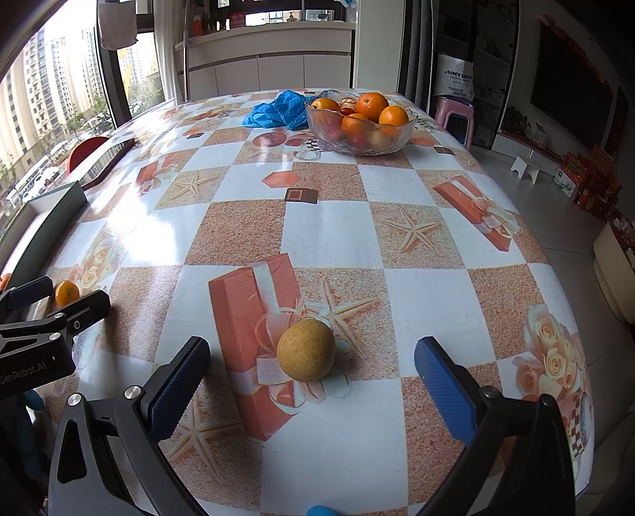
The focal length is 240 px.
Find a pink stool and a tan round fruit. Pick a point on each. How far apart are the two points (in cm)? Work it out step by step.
Pink stool: pixel (446, 106), depth ≈ 110.6 cm
Tan round fruit: pixel (307, 346), depth ≈ 9.3 cm
Difference across the image ≈ 137.3 cm
Depth difference = 110.6 - 9.3 = 101.3 cm
Distance = √(difference across the image² + depth difference²) = √(137.3² + 101.3²) = 170.6 cm
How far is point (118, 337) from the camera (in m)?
0.11
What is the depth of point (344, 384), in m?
0.10
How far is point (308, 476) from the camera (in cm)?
7.7
